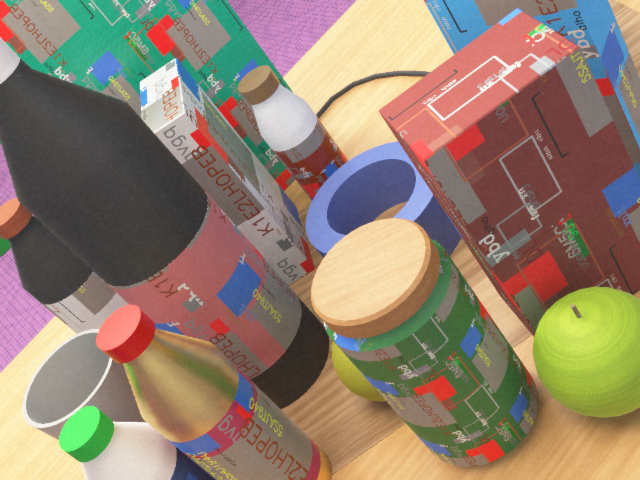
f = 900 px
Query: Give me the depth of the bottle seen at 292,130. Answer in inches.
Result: approx. 27.4 in
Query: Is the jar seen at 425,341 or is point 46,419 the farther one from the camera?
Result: point 46,419
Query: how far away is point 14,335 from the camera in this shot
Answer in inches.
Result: approx. 99.5 in
